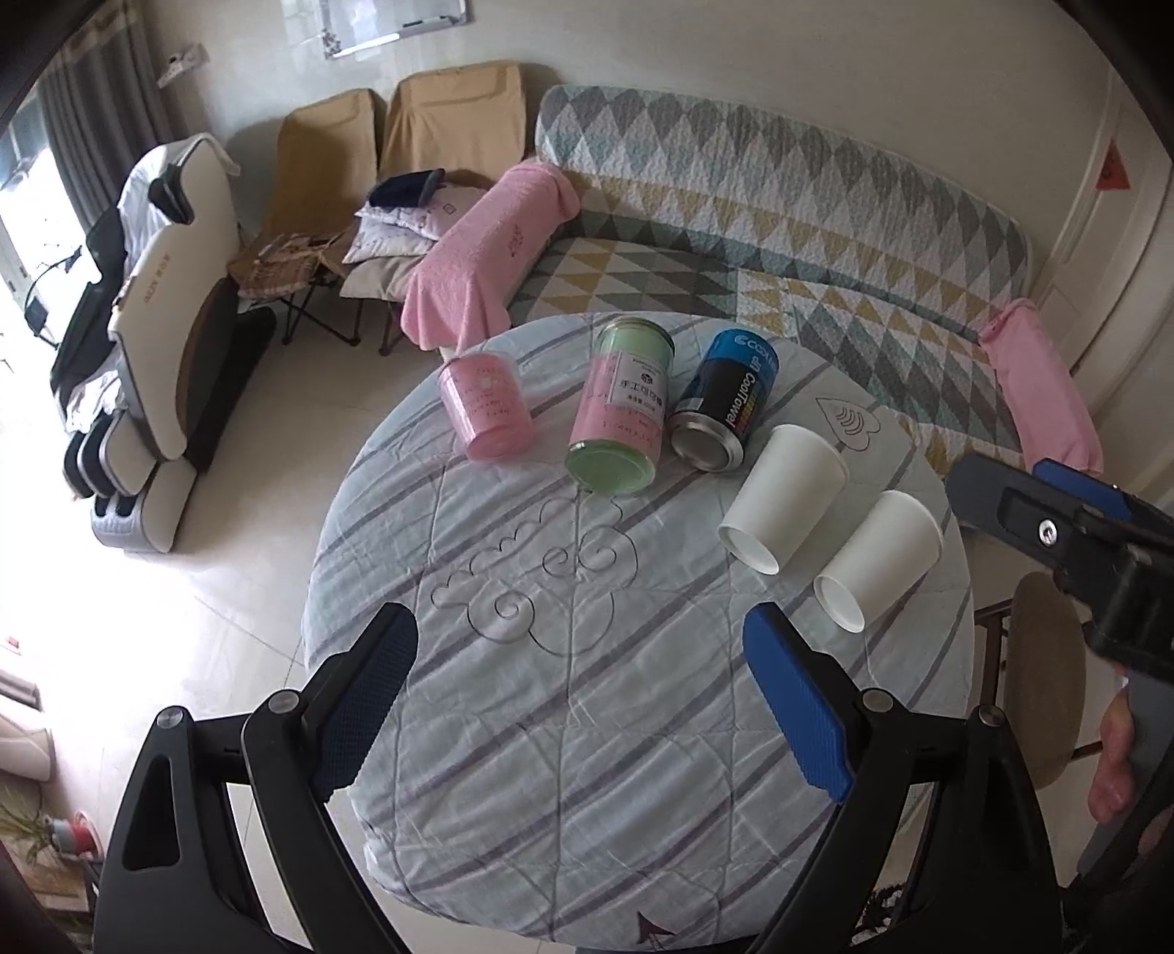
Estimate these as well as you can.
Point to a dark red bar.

Dark red bar not visible

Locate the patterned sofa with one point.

(x=808, y=243)

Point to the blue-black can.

(x=723, y=401)

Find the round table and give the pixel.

(x=558, y=734)

